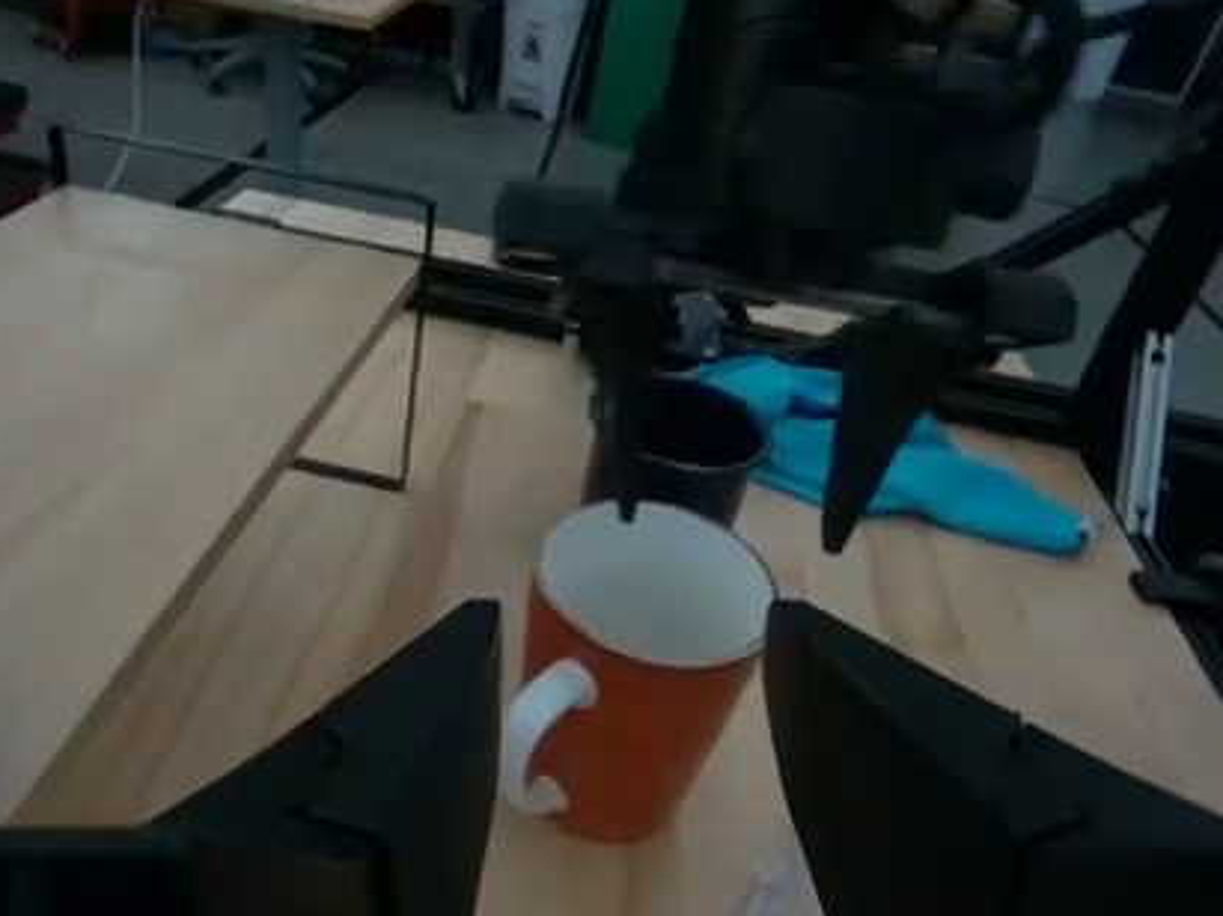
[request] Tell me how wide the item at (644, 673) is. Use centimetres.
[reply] About 8 centimetres
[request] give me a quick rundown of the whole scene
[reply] A light wooden work surface holds cups and a bright blue cloth, with dark gripper jaws in the foreground. Another dark robot gripper hangs over the table from the far side. Behind it is a workshop-like room with a grey floor and some furniture.
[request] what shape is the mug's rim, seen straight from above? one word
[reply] Circular
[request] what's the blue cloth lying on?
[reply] The blue cloth is lying on the wooden table.
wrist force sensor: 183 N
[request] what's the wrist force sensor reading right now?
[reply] The wrist force sensor reads 183 N.
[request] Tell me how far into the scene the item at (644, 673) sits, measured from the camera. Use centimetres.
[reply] About 34 centimetres
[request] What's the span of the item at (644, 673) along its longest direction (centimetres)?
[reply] About 14 centimetres
